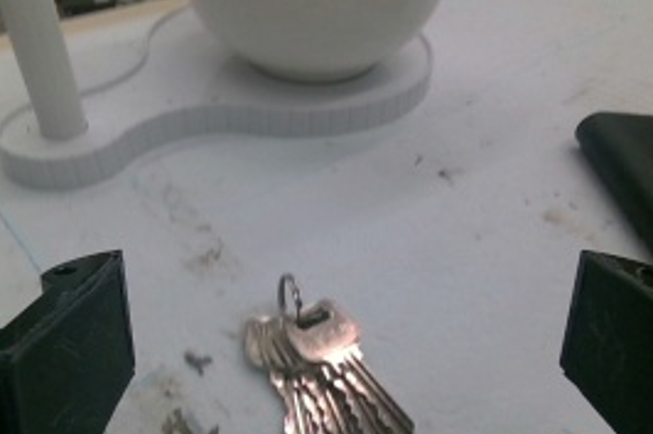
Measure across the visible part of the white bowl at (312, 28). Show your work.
Real span ~ 10.0 cm
Edges: (209, 29), (418, 29)
Apparent span = 418 - 209 = 209 px
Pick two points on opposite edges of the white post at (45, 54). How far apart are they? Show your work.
Real span ~ 1.8 cm
Edges: (19, 62), (64, 49)
Apparent span = sqrt((64 - 19)**2 + (62 - 49)**2) = 47 px
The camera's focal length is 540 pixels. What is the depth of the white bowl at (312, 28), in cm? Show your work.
Depth = focal length * real span / apparent span = 540 * 10.0 / 209 = 25.8 cm
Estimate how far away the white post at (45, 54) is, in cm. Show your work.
Depth = focal length * real span / apparent span = 540 * 1.8 / 47 = 20.7 cm
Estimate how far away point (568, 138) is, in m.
0.28
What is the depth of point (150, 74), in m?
0.28
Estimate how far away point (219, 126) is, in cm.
26.2
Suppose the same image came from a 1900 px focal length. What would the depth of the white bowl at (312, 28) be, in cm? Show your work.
Depth = focal length * real span / apparent span = 1900 * 10.0 / 209 = 90.9 cm
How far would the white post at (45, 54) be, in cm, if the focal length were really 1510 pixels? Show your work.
Depth = focal length * real span / apparent span = 1510 * 1.8 / 47 = 57.8 cm
